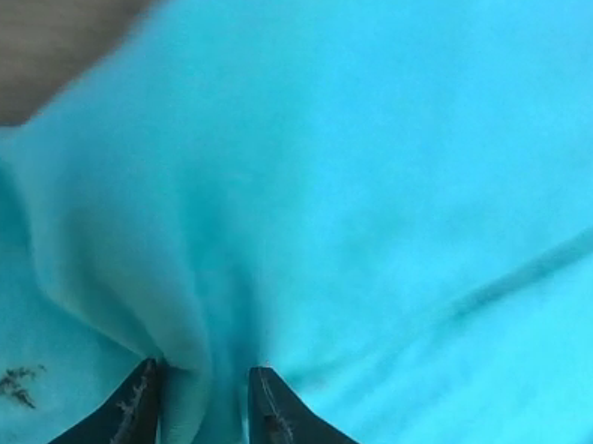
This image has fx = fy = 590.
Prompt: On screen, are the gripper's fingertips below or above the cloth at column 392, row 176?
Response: below

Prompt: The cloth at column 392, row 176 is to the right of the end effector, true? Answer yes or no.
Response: yes

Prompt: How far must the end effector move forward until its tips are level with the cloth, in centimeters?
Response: 4.4

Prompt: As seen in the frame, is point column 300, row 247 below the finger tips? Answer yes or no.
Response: no

